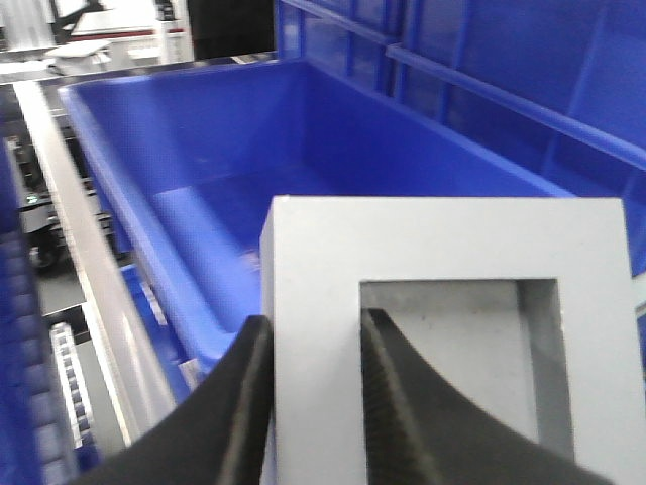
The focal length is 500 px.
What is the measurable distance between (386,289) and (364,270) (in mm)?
17

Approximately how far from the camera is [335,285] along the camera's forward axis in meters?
0.11

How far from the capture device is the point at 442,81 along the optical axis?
729 millimetres

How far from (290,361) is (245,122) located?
25.41 inches

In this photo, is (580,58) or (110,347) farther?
(580,58)

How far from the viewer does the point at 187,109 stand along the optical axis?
66.7 cm

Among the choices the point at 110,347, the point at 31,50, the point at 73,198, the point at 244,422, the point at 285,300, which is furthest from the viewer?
the point at 31,50

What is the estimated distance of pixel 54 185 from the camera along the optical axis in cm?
66.7

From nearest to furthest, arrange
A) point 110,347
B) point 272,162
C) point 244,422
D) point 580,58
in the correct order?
1. point 244,422
2. point 110,347
3. point 580,58
4. point 272,162

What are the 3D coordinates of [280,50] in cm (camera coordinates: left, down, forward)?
(7.2, -39.4, 115.3)

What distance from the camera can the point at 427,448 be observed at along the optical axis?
0.06 metres

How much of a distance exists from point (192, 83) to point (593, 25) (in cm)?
47.3

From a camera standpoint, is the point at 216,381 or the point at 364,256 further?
the point at 364,256

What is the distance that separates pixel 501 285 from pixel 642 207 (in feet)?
1.69

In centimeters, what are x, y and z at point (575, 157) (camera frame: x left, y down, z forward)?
(-31.1, -7.4, 58.9)

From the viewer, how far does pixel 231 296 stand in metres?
0.54

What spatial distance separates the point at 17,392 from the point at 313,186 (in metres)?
0.45

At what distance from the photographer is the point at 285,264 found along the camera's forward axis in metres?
0.11

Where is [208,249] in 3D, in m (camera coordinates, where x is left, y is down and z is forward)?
(0.126, 0.035, 0.609)

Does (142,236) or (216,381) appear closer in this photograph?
(216,381)

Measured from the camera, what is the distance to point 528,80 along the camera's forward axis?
0.62 metres

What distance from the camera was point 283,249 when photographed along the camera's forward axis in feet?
0.36

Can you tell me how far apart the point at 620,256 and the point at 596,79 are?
0.52 meters
